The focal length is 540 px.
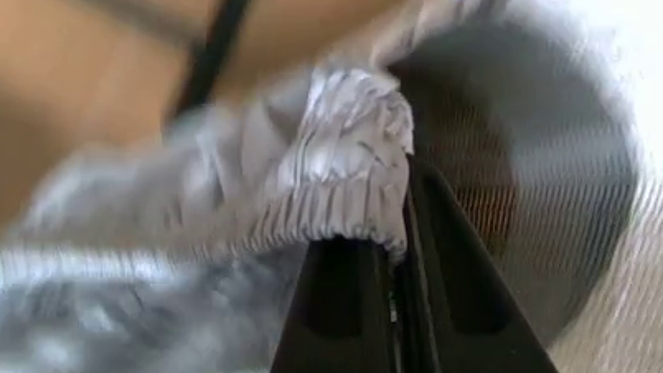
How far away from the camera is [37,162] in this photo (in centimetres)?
57.9

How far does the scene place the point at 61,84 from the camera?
1.921 ft

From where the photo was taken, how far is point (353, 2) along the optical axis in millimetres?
734

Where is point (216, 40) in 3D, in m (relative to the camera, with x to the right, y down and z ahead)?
(-0.135, -0.174, 0.641)

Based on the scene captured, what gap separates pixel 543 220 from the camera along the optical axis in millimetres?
624

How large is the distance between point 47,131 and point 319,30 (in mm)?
353

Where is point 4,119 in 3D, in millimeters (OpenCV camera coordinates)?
(-344, -70, 567)

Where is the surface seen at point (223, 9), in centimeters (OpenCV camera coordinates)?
(-12.8, -21.2, 64.2)

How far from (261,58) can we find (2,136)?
0.305m

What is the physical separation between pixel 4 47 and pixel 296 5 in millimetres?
336

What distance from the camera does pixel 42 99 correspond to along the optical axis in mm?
580

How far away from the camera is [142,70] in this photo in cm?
61.6

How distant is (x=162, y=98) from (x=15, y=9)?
6.70 inches

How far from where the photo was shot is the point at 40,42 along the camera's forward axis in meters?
0.574

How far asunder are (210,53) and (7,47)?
21.0cm

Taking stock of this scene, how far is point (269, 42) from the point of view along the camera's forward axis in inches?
27.19

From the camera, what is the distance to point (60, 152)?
58.8cm
